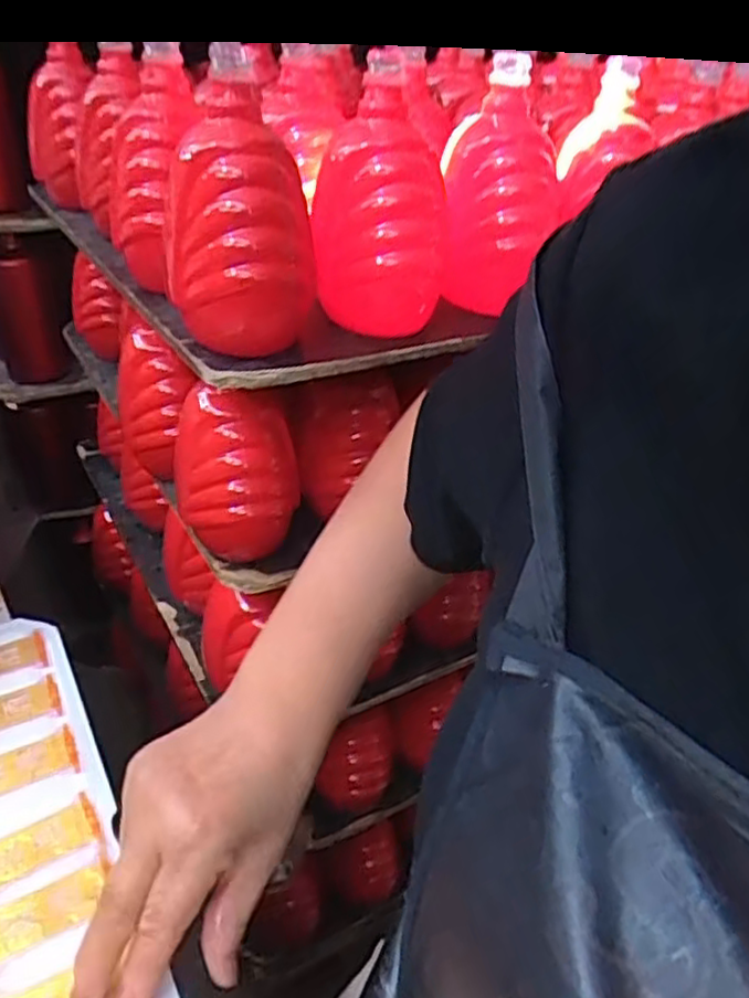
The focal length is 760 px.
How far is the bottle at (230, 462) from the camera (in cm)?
59.3
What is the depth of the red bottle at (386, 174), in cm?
49.7
